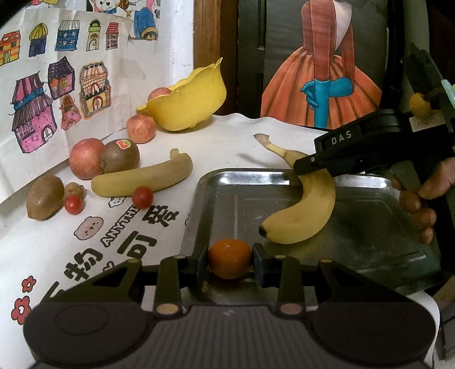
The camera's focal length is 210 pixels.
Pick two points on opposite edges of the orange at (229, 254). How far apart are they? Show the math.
Physical size ≈ 2.9 cm
Edges: (229, 238), (229, 279)
Size in pixels = 279 − 238 = 41 px
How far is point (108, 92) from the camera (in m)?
0.325
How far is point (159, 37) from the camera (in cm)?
42.0
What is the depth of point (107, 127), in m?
0.351
